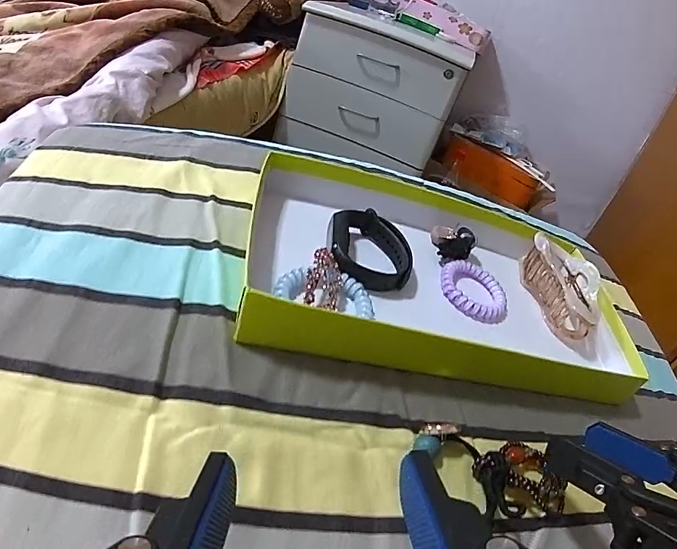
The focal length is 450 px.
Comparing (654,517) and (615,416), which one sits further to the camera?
(615,416)

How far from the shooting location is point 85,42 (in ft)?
2.187

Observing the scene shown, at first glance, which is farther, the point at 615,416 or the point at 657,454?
the point at 615,416

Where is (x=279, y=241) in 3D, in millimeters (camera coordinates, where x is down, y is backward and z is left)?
(-21, -280, 37)

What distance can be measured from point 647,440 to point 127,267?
0.371 metres

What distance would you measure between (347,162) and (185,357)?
0.867ft

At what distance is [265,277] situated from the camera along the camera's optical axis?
0.249m

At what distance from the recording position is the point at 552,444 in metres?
0.185

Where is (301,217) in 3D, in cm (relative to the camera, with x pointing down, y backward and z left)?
(-4.0, -31.0, 2.5)

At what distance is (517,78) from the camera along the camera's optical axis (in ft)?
4.141

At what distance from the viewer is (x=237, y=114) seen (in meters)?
0.932

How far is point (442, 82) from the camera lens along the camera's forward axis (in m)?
0.927

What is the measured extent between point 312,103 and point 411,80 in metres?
0.248

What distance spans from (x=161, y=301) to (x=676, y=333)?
913mm

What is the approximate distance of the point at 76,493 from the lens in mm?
131

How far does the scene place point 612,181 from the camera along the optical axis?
4.314ft
